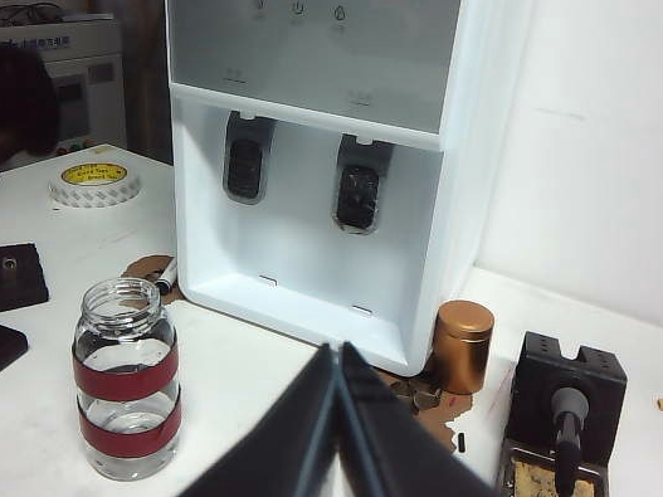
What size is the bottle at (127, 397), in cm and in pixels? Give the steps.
Real size ≈ 13.3 cm
Opposite edges: (121, 278), (132, 479)
Size in the image = √((132 − 121)² + (479 − 278)²) = 201 px
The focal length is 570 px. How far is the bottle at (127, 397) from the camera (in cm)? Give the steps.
Distance from the camera = focal length × real size / size in the image = 570 × 13.3 / 201 = 37.7 cm
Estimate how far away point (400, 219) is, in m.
0.458
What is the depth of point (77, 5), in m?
2.159
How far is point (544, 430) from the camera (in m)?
0.404
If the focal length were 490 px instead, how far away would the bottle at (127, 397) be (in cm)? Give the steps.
Distance from the camera = focal length × real size / size in the image = 490 × 13.3 / 201 = 32.4 cm
